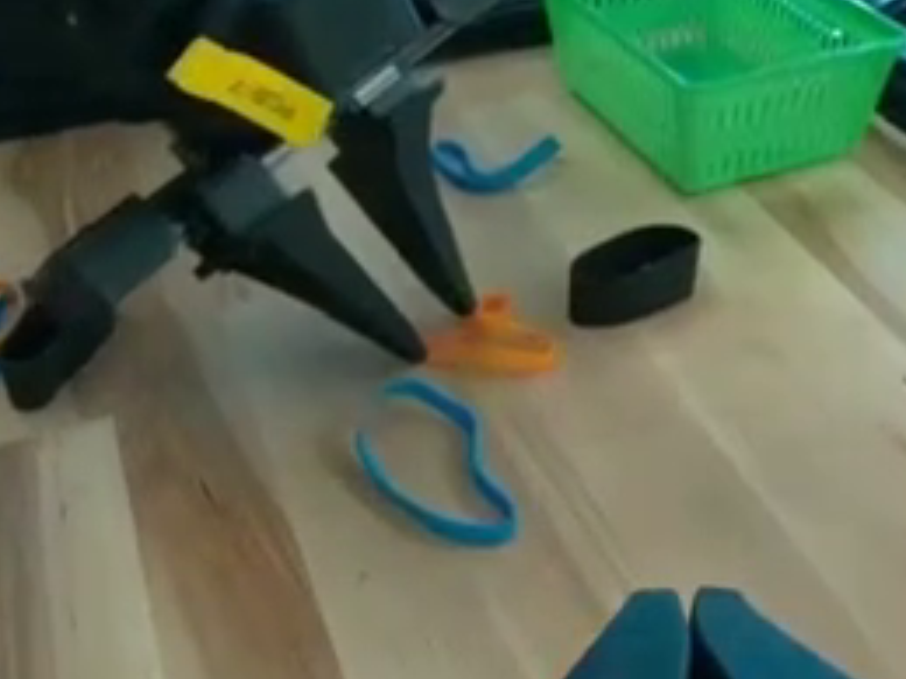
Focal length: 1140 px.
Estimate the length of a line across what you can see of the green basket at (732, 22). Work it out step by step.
True span ≈ 15.2 cm
Edge pixels: (569, 83), (904, 28)
Span in the image = √((904 - 569)² + (83 - 28)²) = 339 px
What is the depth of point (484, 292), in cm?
43.2
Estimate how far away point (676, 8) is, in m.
0.574
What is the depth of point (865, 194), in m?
0.486
